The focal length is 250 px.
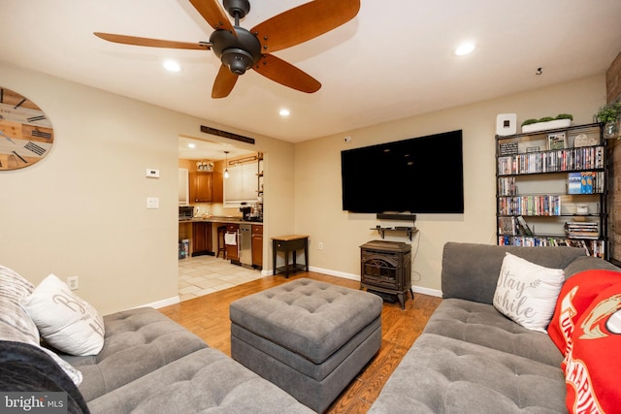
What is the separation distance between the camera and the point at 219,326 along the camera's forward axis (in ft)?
8.44

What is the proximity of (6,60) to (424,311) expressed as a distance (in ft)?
15.3

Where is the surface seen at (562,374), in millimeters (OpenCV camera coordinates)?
(1010, 674, 1018)

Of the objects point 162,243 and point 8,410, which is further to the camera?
point 162,243

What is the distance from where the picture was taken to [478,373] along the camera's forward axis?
1025mm

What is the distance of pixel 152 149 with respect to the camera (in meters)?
3.08

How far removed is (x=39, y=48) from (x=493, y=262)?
12.6ft

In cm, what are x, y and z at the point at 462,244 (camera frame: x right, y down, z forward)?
(122, 30, 204)

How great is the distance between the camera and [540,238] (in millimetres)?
2584

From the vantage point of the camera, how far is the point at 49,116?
2398mm

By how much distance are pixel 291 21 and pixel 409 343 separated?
248 cm

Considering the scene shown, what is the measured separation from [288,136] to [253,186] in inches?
71.9

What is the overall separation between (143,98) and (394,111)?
3065 millimetres

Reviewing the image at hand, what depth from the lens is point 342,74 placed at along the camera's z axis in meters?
2.40

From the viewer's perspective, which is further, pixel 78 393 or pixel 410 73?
pixel 410 73

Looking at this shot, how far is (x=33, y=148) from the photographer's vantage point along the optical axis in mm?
2322

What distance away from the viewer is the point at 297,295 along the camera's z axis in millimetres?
1969

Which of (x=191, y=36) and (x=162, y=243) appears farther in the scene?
(x=162, y=243)

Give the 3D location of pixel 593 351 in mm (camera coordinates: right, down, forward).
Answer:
(900, 460, 807)

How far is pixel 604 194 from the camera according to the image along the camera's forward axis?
2.31 metres

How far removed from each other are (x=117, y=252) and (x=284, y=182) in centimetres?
279

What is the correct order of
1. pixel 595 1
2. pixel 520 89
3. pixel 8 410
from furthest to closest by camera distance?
pixel 520 89 > pixel 595 1 > pixel 8 410

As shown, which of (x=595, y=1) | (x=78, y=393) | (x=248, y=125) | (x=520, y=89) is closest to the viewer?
(x=78, y=393)
